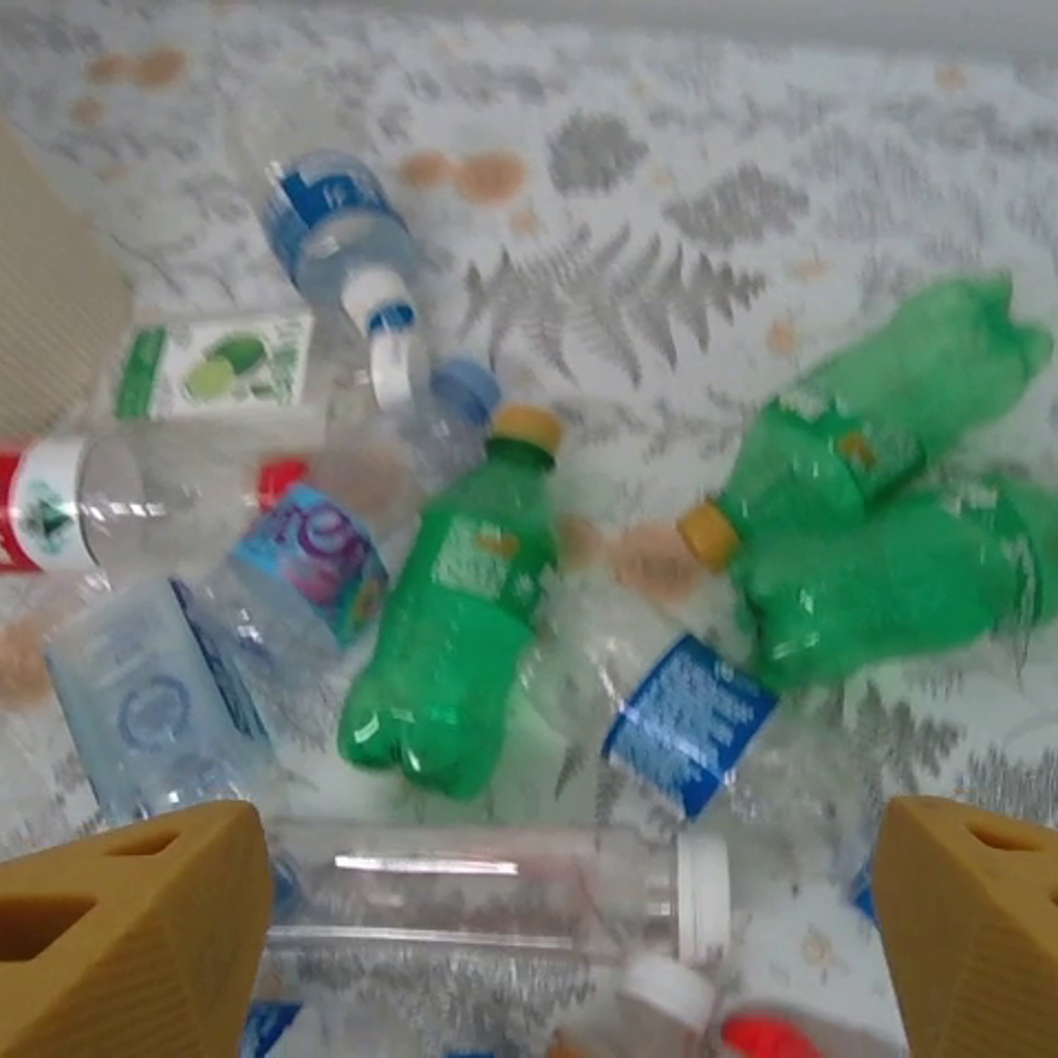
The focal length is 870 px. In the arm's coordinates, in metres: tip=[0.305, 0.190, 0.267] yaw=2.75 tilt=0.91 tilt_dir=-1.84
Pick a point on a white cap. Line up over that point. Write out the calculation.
White cap: pixel (704, 895)
Spot straight below the gripper: (669, 908)
Gap right in the picture: about 0.011 m
Gap up in the picture: about 0.004 m
Picture right, in the arm's axes = (cos(yaw), sin(yaw)) = (cos(2.75), sin(2.75)) = (-0.924, 0.382)
Picture up, in the arm's axes = (-sin(yaw), cos(yaw)) = (-0.382, -0.924)
Move = gap right * picture right + gap up * picture up = 0.011 * (-0.924, 0.382) + 0.004 * (-0.382, -0.924) = (-0.012, 0.001) m
New position = tip + move = (0.305, 0.190) + (-0.012, 0.001) = (0.293, 0.191) m
Distance to move = sqrt((-0.012)^2 + 0.001^2) = 0.012 m
Lined up before the move (within 0.02 m)? 0.012 < 0.02, so yes
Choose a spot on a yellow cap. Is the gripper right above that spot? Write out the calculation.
Yellow cap: pixel (525, 428)
Spot straight below the gripper: (669, 908)
Gap right in the picture: about -0.050 m
Gap up in the picture: about 0.185 m
Picture right, in the arm's axes = (cos(yaw), sin(yaw)) = (cos(2.75), sin(2.75)) = (-0.924, 0.382)
Picture up, in the arm's axes = (-sin(yaw), cos(yaw)) = (-0.382, -0.924)
Move = gap right * picture right + gap up * picture up = -0.050 * (-0.924, 0.382) + 0.185 * (-0.382, -0.924) = (-0.024, -0.190) m
New position = tip + move = (0.305, 0.190) + (-0.024, -0.190) = (0.281, 0.000) m
Distance to move = sqrt((-0.024)^2 + (-0.190)^2) = 0.192 m
Lined up (within 0.02 m)? 0.192 >= 0.02, so no
